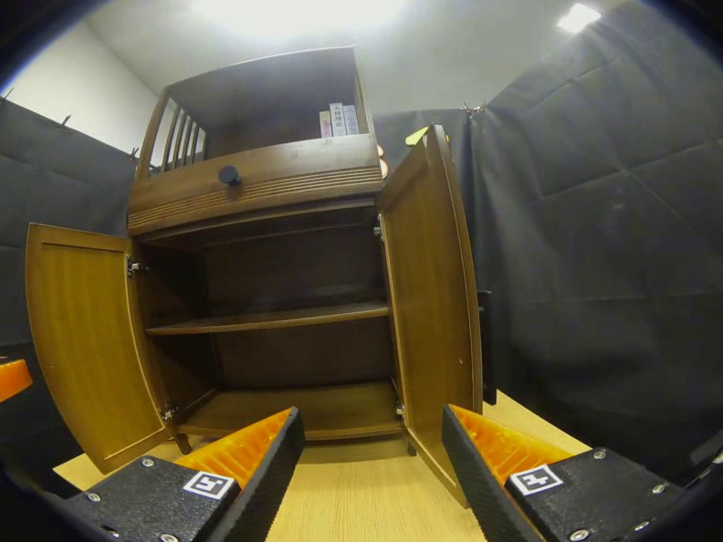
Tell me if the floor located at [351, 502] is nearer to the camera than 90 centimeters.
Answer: Yes.
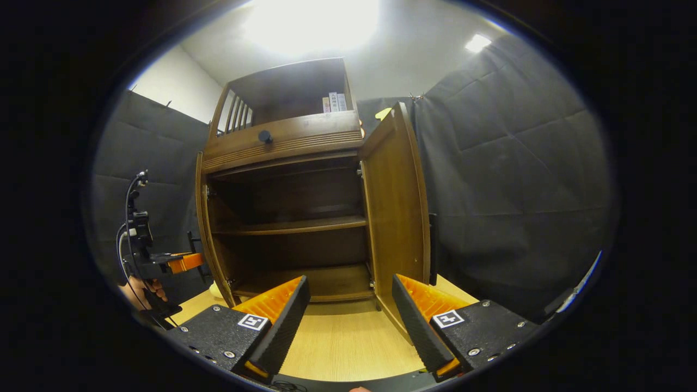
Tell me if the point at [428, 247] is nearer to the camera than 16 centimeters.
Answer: No.
